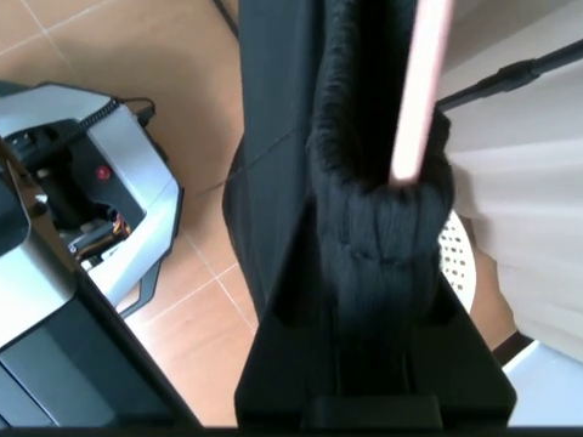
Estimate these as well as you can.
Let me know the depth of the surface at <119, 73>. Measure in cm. Approx. 109.7 cm
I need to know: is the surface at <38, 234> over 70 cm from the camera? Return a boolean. False
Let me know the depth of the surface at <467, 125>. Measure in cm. Approx. 107.8 cm
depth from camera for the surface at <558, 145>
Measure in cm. Approx. 80.4 cm
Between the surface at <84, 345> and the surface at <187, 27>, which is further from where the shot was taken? The surface at <187, 27>
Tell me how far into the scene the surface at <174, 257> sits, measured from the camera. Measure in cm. Approx. 117.5 cm
